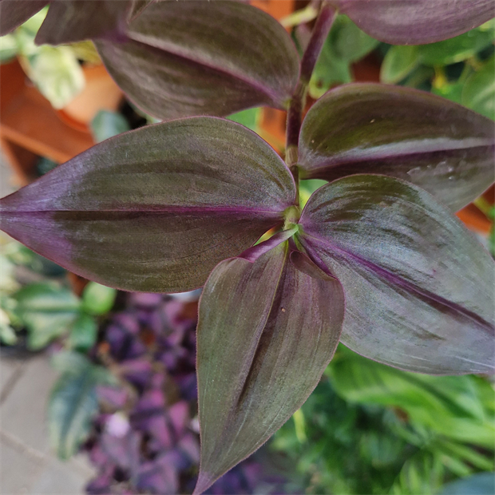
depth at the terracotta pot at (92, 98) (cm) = 73
